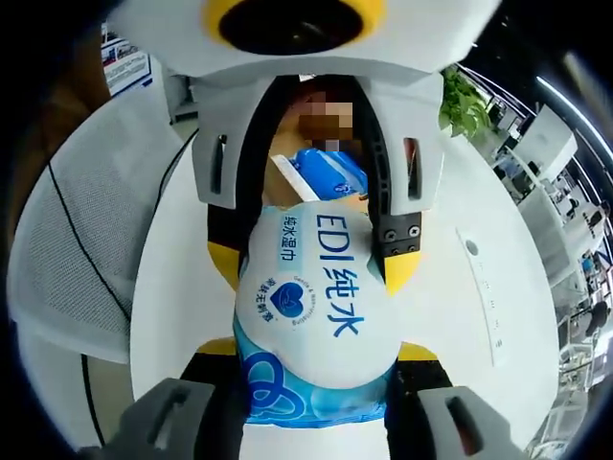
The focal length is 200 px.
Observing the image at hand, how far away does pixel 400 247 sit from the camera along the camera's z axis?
0.093m

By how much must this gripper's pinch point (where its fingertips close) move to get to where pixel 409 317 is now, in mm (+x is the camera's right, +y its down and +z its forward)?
(116, 41, 116)

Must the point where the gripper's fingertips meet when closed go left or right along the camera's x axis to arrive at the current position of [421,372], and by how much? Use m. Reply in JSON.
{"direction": "right", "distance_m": 0.033}

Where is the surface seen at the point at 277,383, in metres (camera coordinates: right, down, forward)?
(-0.016, 0.054, 0.066)

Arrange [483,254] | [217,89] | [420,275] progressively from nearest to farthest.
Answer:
[217,89]
[420,275]
[483,254]

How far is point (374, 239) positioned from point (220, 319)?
0.192 metres

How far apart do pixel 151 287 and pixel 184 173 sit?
0.219 metres

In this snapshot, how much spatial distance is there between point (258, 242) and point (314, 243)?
2.9cm

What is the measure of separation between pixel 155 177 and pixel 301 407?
1.317ft

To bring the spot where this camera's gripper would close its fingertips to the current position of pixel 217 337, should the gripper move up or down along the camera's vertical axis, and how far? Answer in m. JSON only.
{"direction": "down", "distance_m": 0.047}

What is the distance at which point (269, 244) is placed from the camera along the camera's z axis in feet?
0.329

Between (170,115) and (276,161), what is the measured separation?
99.06 inches

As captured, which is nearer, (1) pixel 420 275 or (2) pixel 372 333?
(2) pixel 372 333

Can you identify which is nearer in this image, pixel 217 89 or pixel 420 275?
pixel 217 89

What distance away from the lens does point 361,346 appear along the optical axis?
7.3 centimetres

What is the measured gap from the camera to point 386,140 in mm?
63

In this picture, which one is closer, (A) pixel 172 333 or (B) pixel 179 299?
(A) pixel 172 333

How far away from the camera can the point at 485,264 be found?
0.325m

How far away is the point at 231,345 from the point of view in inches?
3.26

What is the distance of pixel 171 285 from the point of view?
0.684 feet

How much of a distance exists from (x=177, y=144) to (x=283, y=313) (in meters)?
0.449

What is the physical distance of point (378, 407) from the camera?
69 millimetres

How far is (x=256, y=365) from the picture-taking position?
70mm

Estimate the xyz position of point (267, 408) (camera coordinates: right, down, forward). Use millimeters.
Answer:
(-20, 68, 63)

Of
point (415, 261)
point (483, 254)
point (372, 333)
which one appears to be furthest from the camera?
point (483, 254)

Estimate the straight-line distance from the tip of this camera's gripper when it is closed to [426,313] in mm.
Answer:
197

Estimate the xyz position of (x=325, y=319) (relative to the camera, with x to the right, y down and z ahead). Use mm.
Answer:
(4, 29, 78)
